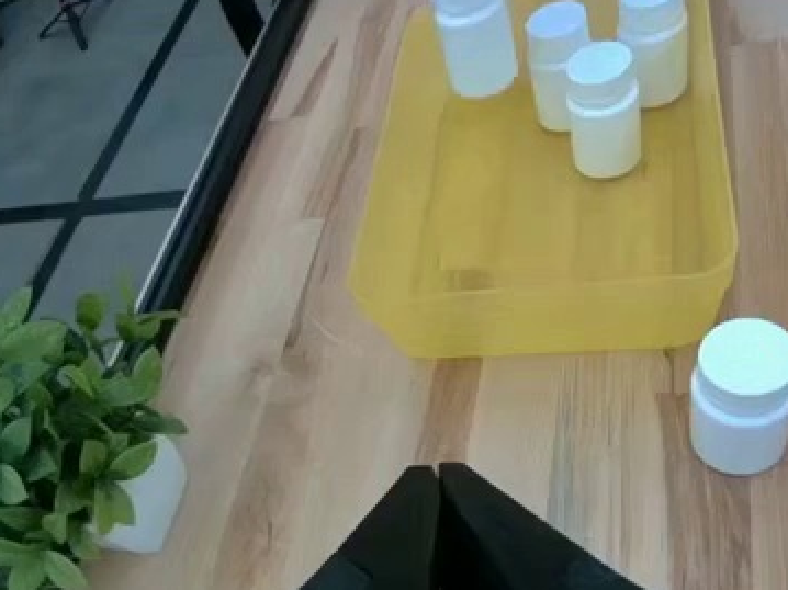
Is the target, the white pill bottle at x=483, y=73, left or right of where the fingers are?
right
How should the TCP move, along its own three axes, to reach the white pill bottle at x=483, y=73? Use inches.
right: 2.0 inches, then up: 3.1 inches, then forward: 14.1 inches
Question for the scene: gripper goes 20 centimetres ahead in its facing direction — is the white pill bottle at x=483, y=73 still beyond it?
yes
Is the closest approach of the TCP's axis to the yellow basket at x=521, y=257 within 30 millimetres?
no
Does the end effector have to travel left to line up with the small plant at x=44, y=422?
yes
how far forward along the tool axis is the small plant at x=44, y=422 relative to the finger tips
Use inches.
about 7.8 inches
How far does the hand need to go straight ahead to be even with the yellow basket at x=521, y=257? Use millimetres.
about 328 millimetres
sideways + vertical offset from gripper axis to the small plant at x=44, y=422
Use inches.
left: 6.4 inches, then down: 3.0 inches
